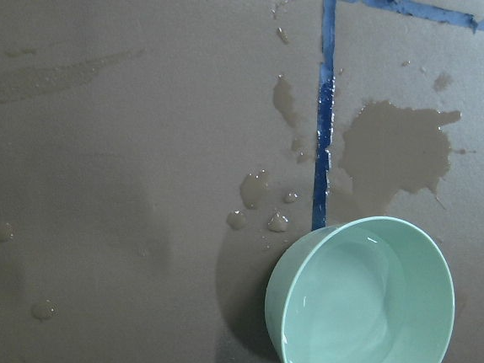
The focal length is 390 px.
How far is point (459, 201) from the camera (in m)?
0.296
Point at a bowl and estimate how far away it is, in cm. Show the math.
Position in the image: (359, 299)
Endpoints: (265, 310), (454, 310)
Apparent span = 454 − 265 = 189 px
Actual span ≈ 11.7 cm
Depth = focal length × actual span / apparent span = 390 × 11.7 / 189 = 24.1 cm
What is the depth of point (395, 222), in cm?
22.2
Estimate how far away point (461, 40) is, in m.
0.287
